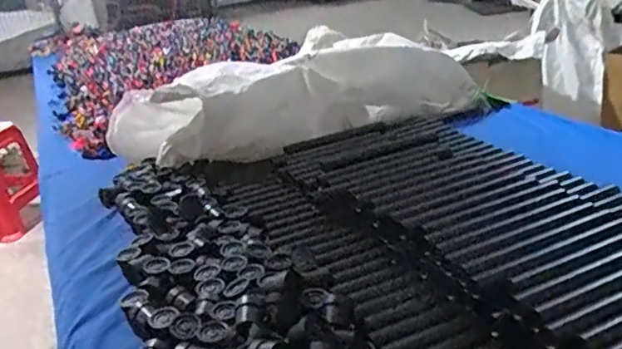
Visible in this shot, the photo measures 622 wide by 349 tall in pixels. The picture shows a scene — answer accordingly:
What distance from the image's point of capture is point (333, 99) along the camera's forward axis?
1.241 metres

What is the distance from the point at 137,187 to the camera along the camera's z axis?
1104mm

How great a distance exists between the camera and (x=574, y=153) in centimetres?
110.1

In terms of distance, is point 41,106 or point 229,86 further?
point 41,106

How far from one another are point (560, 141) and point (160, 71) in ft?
4.824

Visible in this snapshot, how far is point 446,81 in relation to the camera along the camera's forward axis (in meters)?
1.318

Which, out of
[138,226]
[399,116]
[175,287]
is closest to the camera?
[175,287]

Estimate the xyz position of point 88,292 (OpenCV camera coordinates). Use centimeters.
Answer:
(-31.5, 16.8, 83.1)

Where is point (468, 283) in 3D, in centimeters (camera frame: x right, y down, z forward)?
(17.3, 12.0, 64.4)

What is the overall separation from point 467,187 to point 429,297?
0.217 meters

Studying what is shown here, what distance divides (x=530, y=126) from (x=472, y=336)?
0.716m

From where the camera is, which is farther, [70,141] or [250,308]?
[70,141]

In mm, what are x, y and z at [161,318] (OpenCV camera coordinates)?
(-178, 172, 698)

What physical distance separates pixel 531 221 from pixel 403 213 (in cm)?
16.3

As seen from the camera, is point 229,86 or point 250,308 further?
point 229,86

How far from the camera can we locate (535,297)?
0.588 metres

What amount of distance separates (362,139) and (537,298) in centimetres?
58.5

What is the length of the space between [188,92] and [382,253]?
52.9cm

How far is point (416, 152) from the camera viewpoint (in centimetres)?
100.0

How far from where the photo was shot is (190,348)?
0.632m

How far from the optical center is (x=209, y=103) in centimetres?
105.6

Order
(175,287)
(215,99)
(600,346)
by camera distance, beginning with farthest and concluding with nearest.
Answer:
(215,99) > (175,287) > (600,346)

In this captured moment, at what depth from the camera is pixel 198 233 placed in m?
0.893
